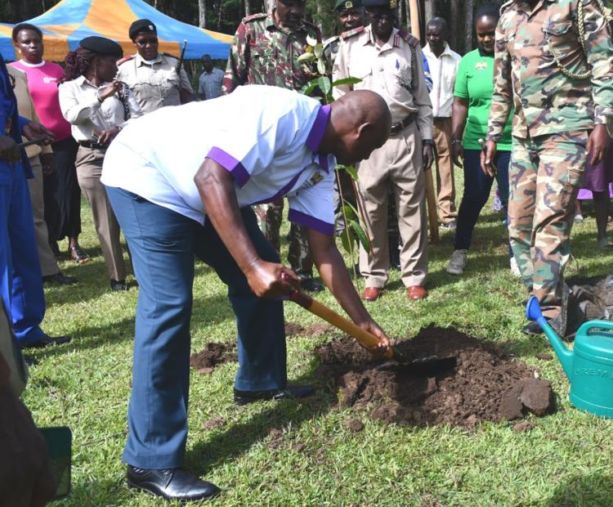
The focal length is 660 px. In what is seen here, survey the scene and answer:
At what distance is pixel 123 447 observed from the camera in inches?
120

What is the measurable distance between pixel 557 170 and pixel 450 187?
390 centimetres

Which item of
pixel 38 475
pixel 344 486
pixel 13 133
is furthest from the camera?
pixel 13 133

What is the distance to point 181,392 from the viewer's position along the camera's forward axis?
9.12 feet

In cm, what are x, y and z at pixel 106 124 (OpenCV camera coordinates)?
(-181, -117, 593)

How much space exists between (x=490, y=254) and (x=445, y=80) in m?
2.67

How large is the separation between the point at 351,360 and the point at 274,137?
182 centimetres

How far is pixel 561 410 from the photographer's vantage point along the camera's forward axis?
3.25 meters

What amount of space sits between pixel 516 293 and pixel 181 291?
323 cm

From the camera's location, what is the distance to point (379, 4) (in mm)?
5059

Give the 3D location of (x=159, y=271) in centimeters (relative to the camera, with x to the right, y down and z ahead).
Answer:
(-60, 8, 268)

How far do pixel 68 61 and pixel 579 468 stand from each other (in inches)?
207

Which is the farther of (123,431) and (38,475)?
(123,431)

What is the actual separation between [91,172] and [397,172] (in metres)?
2.73

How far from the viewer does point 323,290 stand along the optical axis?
5562 mm

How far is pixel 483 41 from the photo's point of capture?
6.30 m

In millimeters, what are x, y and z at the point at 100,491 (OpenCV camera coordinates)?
(-862, 995, 2736)

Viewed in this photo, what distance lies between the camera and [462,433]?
3062mm

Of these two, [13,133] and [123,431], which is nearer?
[123,431]

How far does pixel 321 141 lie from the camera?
2.66 metres

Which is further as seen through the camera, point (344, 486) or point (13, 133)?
point (13, 133)

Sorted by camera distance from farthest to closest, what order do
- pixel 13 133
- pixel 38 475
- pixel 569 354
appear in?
1. pixel 13 133
2. pixel 569 354
3. pixel 38 475

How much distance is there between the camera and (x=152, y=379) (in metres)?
2.68
